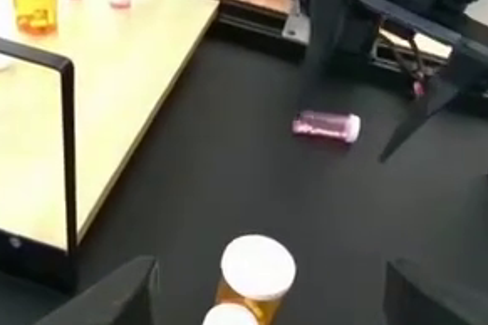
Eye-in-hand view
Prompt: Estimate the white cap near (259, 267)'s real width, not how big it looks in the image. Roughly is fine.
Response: ~0.05 meters

